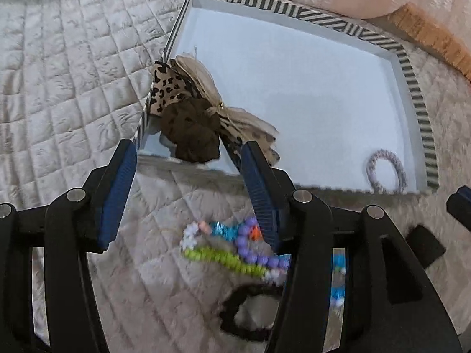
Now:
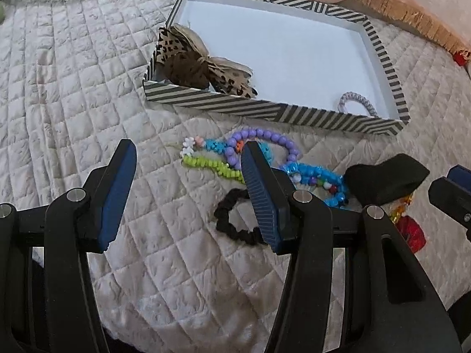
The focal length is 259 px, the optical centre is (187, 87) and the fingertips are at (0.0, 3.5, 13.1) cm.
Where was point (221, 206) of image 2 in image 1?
[227, 307]
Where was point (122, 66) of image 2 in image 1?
[106, 103]
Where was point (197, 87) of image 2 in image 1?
[205, 161]
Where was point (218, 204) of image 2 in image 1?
[223, 302]
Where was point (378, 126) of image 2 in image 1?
[403, 197]
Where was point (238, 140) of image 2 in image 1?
[251, 224]
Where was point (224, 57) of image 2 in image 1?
[242, 108]
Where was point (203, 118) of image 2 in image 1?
[209, 190]
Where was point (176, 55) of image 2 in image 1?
[177, 103]
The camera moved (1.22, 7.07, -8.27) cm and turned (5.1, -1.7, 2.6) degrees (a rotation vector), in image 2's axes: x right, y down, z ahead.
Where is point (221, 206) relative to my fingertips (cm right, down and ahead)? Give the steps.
Same point in image 1: (227, 307)
Lens distortion: too large to triangulate
Depth ≈ 20.4 cm
Right of the camera ≈ 2.9 cm
Down from the camera ≈ 10.2 cm
Offset = (right, down, depth) - fingertips = (2.9, 10.2, 20.4) - (0.0, 3.5, 13.1) = (2.9, 6.7, 7.3) cm
If I closed now, would that point be between the fingertips? no
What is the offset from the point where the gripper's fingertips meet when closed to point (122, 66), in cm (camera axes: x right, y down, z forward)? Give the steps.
Same point in image 1: (106, 103)
Lens distortion: small
Without the rotation = (106, 103) rotated by (-5.1, 1.7, -2.6) degrees = (115, 130)
Disparity in y = 130 - 66 = 64 px
Pixels from centre = 130 - 87 = 43 px
Depth = (focal length * move down - pixels from centre * move ahead) / disparity = (259 * 7.07 - 43 * (-8.27)) / 64 = (1831.13 - (-355.61)) / 64 = 2186.74 / 64 = 34.2 cm
Right of the camera = (x - centre x) * depth / focal length = (122 - 187) * 34.2 / 259 = -8.6 cm
Down from the camera = (y - centre y) * depth / focal length = (66 - 87) * 34.2 / 259 = -2.8 cm
Offset = (right, down, depth) - fingertips = (-8.6, -2.8, 34.2) - (0.0, 3.5, 13.1) = (-8.6, -6.3, 21.1) cm
If I closed now, would that point be between the fingertips? no
